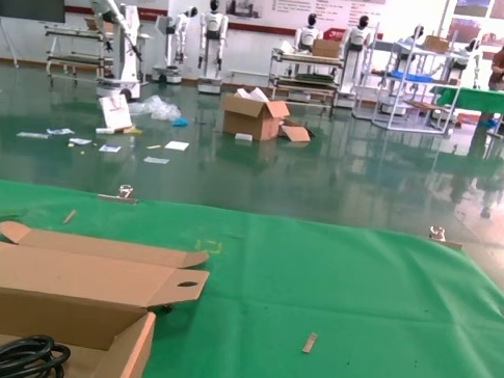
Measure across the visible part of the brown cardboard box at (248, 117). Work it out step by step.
Real size ≈ 55.8 cm
Edges: (225, 114), (278, 122)
Size in pixels = √((278 - 225)² + (122 - 114)²) = 54 px
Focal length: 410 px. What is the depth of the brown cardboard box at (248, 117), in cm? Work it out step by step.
Distance = focal length · real size / size in pixels = 410 · 55.8 / 54 = 423.7 cm
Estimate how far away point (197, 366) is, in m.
0.402
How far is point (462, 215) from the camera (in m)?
2.991
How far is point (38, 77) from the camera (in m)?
5.876
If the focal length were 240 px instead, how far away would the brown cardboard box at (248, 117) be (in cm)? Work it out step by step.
Distance = focal length · real size / size in pixels = 240 · 55.8 / 54 = 248.0 cm
